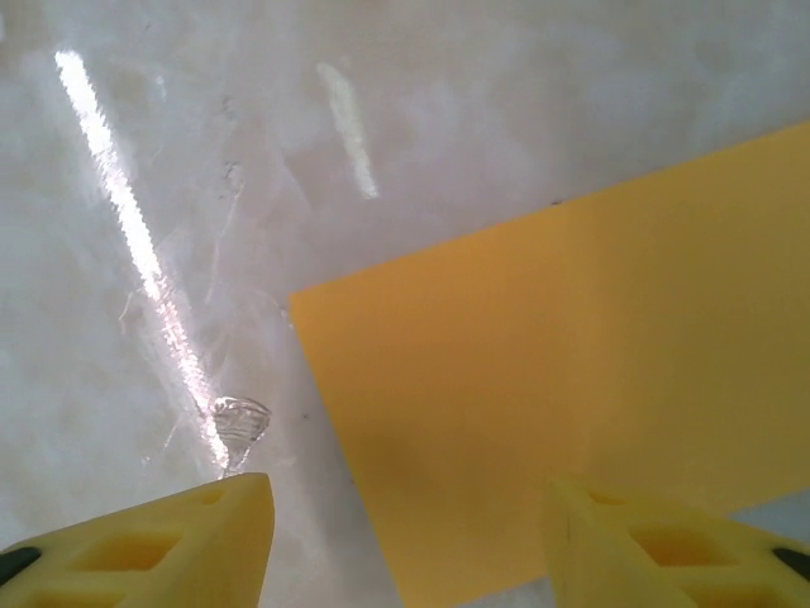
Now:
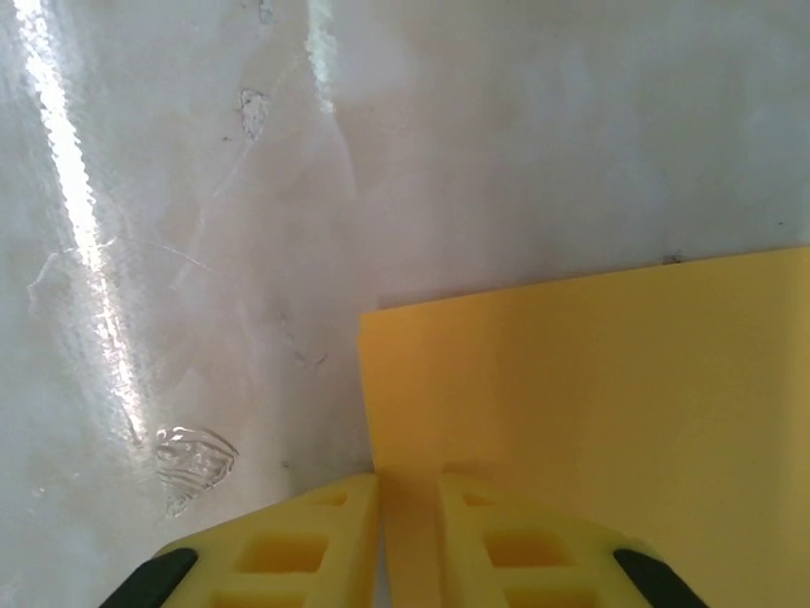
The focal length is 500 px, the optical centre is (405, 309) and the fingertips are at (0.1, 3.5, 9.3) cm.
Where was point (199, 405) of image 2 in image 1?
[238, 381]
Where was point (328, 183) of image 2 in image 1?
[291, 209]
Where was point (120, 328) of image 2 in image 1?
[178, 335]
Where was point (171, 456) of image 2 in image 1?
[225, 420]
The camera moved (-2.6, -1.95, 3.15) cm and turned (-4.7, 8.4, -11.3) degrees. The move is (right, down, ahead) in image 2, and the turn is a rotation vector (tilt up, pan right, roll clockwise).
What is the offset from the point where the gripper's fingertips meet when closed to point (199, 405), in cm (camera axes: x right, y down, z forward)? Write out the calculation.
In image 1: (238, 381)
Lens distortion: small
Corrected for the turn = (238, 381) rotated by (4.7, -8.4, 11.3) degrees = (146, 300)
Shift in y = 300 - 405 = -105 px
Pixels from centre = 300 - 309 = -9 px
Depth = (focal length × move down - pixels from centre × move ahead) / shift = (500 × (-1.95) - (-9) × 3.15) / (-105) = (-975 - (-28.35)) / (-105) = -946.65 / (-105) = 9.0 cm
Right of the camera = (x - centre x) × depth / focal length = (199 - 405) × 9.0 / 500 = -3.7 cm
Down from the camera = (y - centre y) × depth / focal length = (405 - 309) × 9.0 / 500 = 1.7 cm
Offset = (right, down, depth) - fingertips = (-3.7, 1.7, 9.0) - (0.1, 3.5, 9.3) = (-3.8, -1.8, -0.3) cm
If I closed now, would that point be between the fingertips? maybe
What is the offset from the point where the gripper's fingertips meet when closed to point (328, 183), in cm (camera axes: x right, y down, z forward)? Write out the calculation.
In image 1: (291, 209)
Lens distortion: small
Corrected for the turn = (291, 209) rotated by (4.7, -8.4, 11.3) degrees = (236, 131)
Shift in x = 236 - 328 = -92 px
Pixels from centre = 236 - 405 = -169 px
Depth = (focal length × move right - pixels from centre × move ahead) / shift = (500 × (-2.6) - (-169) × 3.15) / (-92) = (-1300 - (-532.35)) / (-92) = -767.65 / (-92) = 8.3 cm
Right of the camera = (x - centre x) × depth / focal length = (328 - 405) × 8.3 / 500 = -1.3 cm
Down from the camera = (y - centre y) × depth / focal length = (183 - 309) × 8.3 / 500 = -2.1 cm
Offset = (right, down, depth) - fingertips = (-1.3, -2.1, 8.3) - (0.1, 3.5, 9.3) = (-1.4, -5.6, -1.0) cm
If I closed now, would that point be between the fingertips? no
